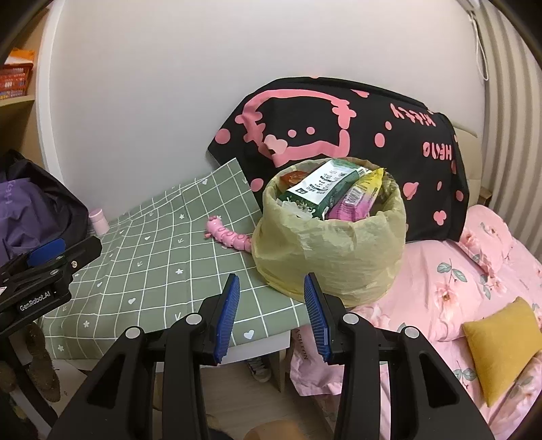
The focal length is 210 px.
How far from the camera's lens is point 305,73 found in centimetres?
48.2

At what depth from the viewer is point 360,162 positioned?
0.356 metres

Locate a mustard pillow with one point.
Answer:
[501, 345]

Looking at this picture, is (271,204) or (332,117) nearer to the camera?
(271,204)

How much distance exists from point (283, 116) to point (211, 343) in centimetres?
48.7

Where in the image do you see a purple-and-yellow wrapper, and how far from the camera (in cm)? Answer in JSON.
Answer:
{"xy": [356, 200], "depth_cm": 26.9}

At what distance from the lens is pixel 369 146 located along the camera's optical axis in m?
0.486

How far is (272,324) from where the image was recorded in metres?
0.278

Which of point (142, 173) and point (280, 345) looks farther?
point (142, 173)

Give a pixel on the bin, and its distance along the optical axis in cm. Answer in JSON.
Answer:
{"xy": [330, 250], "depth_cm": 22.5}

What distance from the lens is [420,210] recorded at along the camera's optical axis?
0.641m

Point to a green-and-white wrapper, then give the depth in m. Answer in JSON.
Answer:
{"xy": [322, 190], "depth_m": 0.290}

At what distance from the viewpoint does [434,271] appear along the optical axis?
473mm

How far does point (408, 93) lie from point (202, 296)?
98.1 centimetres

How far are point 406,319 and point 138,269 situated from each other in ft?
1.923

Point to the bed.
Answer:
[474, 271]

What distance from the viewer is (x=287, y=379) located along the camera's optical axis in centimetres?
69.4

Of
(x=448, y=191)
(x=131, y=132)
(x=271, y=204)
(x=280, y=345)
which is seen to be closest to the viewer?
(x=271, y=204)

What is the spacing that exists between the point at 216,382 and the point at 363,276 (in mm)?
999

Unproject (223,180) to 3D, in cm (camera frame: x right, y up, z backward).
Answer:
(-11.4, 11.1, -48.0)

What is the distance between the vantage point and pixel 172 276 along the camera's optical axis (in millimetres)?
339

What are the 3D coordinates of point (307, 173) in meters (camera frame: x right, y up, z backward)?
(0.061, 0.090, -0.337)
